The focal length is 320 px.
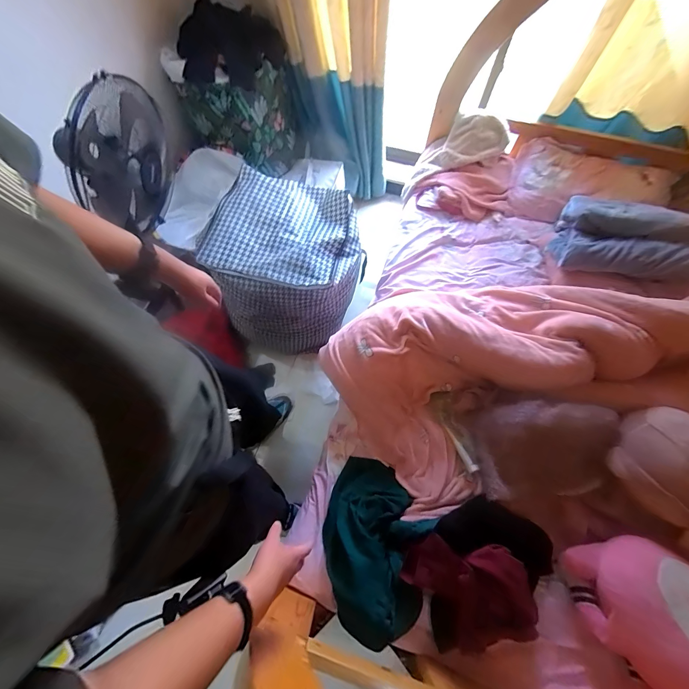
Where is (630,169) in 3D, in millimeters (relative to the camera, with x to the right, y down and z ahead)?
(1179, -724, 1308)

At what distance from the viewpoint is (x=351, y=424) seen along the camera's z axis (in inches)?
41.58

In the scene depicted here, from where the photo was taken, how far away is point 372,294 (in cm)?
275.9

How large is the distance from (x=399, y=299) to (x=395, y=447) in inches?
19.03

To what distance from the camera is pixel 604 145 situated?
129.5 centimetres

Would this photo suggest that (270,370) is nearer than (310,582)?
No

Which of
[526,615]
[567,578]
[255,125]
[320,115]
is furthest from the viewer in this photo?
[320,115]

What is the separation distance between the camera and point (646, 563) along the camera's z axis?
0.770 m

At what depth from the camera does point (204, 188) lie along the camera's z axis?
4.632ft

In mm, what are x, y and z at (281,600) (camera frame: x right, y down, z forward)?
(-156, 640, 791)

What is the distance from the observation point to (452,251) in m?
1.373

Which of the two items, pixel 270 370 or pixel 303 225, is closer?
pixel 303 225

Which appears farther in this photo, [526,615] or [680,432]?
[680,432]

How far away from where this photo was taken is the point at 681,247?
1070 millimetres

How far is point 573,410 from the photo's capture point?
2.984ft

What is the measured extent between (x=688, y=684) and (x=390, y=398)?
0.890m

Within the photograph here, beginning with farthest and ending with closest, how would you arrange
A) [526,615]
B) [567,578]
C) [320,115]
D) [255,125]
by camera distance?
1. [320,115]
2. [255,125]
3. [567,578]
4. [526,615]

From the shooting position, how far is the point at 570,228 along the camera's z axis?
4.159 ft

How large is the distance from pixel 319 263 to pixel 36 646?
106.6 centimetres

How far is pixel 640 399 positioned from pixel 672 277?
48.4cm

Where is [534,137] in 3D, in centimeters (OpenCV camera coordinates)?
(82.7, -89.8, 137.7)

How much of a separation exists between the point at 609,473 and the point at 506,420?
31.6 cm

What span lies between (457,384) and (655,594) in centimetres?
66.4
